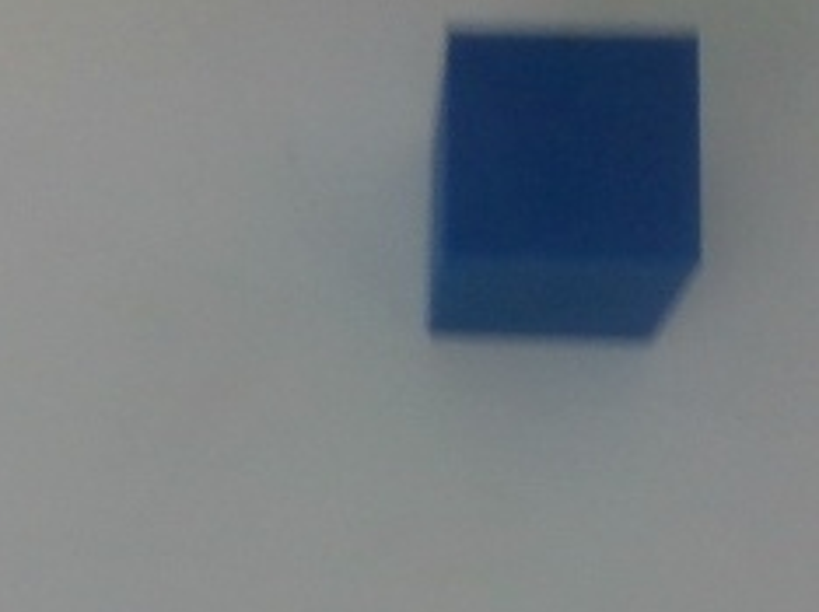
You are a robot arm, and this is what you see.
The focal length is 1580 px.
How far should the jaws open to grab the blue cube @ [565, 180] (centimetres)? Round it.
5

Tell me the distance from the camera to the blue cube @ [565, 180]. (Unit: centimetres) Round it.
30

